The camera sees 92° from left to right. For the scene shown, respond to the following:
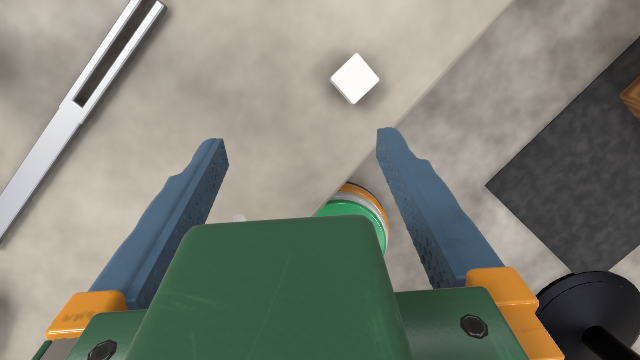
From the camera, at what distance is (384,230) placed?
1.18 m

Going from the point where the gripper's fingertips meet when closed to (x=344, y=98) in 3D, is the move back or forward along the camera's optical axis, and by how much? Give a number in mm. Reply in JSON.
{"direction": "forward", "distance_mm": 115}

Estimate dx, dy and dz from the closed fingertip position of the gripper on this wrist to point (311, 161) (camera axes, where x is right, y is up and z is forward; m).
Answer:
(0.002, 0.000, 0.129)

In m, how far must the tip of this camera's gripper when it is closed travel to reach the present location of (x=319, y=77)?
0.13

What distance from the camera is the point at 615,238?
138.5cm

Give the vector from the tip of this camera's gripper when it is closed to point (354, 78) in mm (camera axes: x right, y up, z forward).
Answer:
(39, 67, 90)

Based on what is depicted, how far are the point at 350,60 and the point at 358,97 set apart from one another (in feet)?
0.10

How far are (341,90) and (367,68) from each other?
2.7cm

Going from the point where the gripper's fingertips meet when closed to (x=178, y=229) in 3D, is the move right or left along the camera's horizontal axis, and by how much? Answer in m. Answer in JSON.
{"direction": "left", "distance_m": 0.037}

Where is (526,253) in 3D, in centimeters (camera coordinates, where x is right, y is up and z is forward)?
(94.0, -33.5, 140.5)

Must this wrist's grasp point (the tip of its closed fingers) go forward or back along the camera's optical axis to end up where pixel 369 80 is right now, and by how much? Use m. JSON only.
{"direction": "forward", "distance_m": 0.091}

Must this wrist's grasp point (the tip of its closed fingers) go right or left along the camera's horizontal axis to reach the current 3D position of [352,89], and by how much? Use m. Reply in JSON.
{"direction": "right", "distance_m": 0.037}

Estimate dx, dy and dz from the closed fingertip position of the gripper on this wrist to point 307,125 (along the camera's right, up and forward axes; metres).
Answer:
(-0.002, 0.033, 0.120)

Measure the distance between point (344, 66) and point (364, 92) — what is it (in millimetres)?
27

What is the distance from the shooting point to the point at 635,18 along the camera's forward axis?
1168 mm

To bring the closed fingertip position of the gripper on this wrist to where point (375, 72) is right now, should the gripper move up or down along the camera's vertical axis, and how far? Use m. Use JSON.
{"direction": "up", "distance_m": 0.079}

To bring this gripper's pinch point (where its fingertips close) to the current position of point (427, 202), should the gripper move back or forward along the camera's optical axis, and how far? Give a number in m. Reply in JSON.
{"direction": "back", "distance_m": 0.062}

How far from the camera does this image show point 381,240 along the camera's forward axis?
1151 mm

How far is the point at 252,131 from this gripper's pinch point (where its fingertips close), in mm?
134

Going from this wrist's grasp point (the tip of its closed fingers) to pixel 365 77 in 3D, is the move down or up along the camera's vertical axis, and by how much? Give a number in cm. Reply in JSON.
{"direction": "up", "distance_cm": 6.8}
